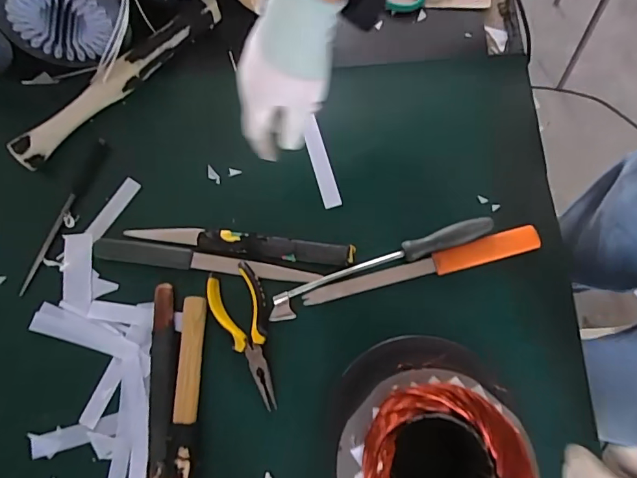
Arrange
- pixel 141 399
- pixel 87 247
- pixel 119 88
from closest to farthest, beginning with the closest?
pixel 141 399 < pixel 87 247 < pixel 119 88

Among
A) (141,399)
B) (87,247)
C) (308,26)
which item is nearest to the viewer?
(308,26)

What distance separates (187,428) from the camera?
45.6 centimetres

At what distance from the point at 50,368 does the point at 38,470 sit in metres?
0.114

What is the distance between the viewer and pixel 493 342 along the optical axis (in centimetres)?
48.6

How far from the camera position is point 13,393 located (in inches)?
20.24

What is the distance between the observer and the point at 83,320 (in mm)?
511

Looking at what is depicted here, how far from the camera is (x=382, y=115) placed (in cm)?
59.6

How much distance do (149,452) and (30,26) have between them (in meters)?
0.523

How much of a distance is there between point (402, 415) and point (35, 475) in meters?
0.411

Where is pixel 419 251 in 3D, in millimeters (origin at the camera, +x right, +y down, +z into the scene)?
(113, 13, 494)

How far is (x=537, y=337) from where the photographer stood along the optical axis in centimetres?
49.2

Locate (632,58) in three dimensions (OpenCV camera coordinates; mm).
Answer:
(1119, -643, 1573)

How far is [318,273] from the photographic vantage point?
0.507 m

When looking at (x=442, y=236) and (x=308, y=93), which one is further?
(x=442, y=236)

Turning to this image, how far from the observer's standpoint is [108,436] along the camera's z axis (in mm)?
476

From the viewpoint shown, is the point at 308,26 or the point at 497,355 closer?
the point at 308,26

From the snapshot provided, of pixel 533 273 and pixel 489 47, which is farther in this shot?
pixel 489 47

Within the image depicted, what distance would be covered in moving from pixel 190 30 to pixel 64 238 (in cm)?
31.9

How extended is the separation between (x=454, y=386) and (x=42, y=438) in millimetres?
439

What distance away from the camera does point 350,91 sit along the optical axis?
0.587 metres

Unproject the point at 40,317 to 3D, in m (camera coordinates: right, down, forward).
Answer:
(-0.319, 0.090, 0.508)

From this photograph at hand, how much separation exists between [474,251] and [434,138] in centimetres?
17.9
